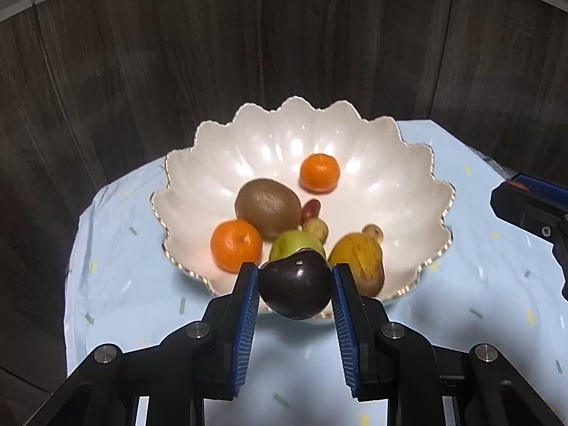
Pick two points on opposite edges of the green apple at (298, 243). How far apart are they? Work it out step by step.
Real size ≈ 4.0 cm
Edges: (272, 245), (321, 243)
Size in pixels = √((321 − 272)² + (245 − 243)²) = 49 px
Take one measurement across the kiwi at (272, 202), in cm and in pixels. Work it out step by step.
Real size ≈ 4.8 cm
Edges: (254, 226), (286, 186)
Size in pixels = √((286 − 254)² + (226 − 186)²) = 51 px
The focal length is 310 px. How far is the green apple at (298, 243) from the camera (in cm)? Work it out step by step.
Distance from the camera = focal length × real size / size in pixels = 310 × 4.0 / 49 = 25.3 cm
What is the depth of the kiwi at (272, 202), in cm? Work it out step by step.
Distance from the camera = focal length × real size / size in pixels = 310 × 4.8 / 51 = 29.2 cm
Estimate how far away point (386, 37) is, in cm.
47.4
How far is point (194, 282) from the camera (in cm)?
27.2
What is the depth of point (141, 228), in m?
0.316
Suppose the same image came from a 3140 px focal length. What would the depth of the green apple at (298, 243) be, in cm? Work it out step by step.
Distance from the camera = focal length × real size / size in pixels = 3140 × 4.0 / 49 = 256.3 cm
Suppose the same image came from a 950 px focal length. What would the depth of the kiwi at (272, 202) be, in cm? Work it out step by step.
Distance from the camera = focal length × real size / size in pixels = 950 × 4.8 / 51 = 89.4 cm
